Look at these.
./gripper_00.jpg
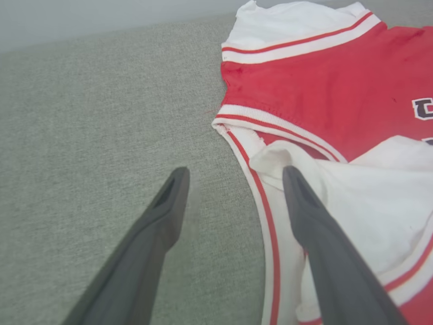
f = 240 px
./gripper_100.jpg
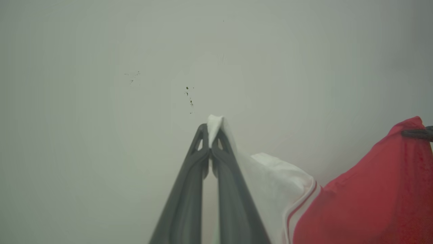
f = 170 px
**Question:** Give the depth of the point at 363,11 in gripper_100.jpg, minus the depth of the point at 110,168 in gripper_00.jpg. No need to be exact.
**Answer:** 270 mm

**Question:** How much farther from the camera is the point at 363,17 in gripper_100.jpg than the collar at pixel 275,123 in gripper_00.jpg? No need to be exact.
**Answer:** 271 mm

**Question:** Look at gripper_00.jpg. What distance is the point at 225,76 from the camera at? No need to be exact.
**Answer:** 206 mm

